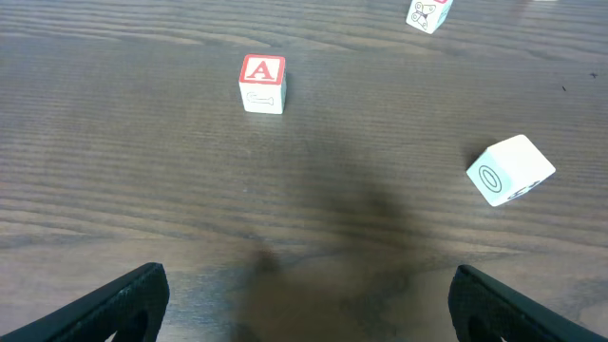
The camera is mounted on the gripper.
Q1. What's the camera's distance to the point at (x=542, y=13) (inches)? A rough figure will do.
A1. 12 inches.

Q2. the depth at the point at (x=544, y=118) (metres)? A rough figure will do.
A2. 0.24 metres.

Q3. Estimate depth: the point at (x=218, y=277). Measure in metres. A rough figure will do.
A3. 0.18 metres.

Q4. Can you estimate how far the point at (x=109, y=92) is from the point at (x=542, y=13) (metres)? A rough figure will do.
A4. 0.42 metres.

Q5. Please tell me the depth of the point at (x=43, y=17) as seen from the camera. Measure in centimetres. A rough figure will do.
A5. 29 centimetres.

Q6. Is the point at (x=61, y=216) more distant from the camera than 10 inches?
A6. No.

